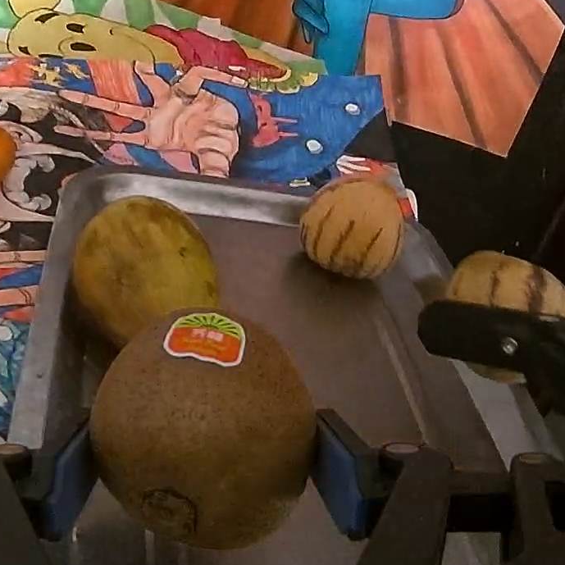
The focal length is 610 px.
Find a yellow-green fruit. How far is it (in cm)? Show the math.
Pixel: (144, 268)
Edge pixels: (75, 291), (203, 237)
Size in the image = sqrt((203 - 75)^2 + (291 - 237)^2) = 139 px
Real size: about 5.0 cm
Depth = focal length * real size / size in the image = 610 * 5.0 / 139 = 21.9 cm
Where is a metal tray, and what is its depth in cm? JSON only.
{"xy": [370, 353], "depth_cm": 26.1}
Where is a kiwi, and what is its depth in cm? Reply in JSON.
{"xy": [203, 432], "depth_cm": 11.9}
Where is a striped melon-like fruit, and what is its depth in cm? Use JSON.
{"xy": [353, 227], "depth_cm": 28.0}
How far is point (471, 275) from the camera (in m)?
0.19
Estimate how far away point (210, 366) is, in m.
0.13
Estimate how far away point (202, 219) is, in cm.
32.1
